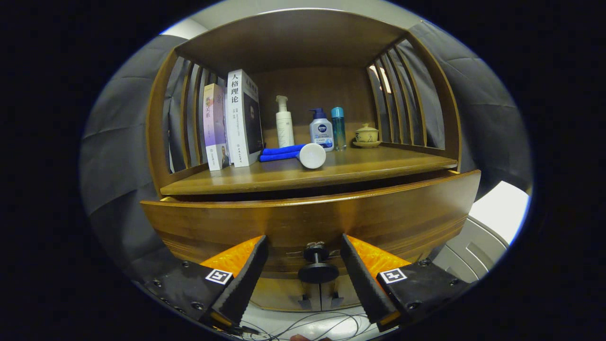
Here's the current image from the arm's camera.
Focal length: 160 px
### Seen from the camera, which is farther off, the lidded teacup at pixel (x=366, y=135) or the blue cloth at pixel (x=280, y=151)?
lidded teacup

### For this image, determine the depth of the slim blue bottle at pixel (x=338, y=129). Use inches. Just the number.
16.3

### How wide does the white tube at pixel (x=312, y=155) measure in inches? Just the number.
1.5

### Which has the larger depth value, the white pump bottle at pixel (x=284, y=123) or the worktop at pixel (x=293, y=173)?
white pump bottle

